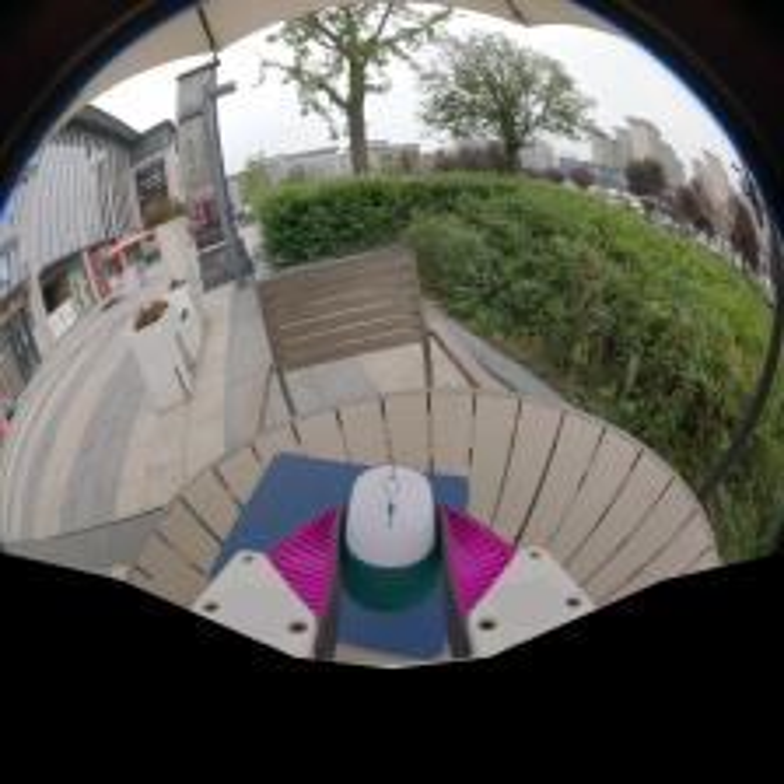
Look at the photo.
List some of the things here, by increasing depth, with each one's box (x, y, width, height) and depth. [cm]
- blue mouse pad: [210, 455, 259, 203]; 34.9 cm
- brown slatted chair: [259, 245, 245, 171]; 86.6 cm
- white planter: [133, 304, 59, 106]; 157.6 cm
- white planter: [161, 284, 42, 84]; 227.2 cm
- white planter: [161, 276, 45, 50]; 229.9 cm
- white planter: [154, 217, 38, 63]; 340.9 cm
- green tree: [242, 154, 31, 49]; 372.6 cm

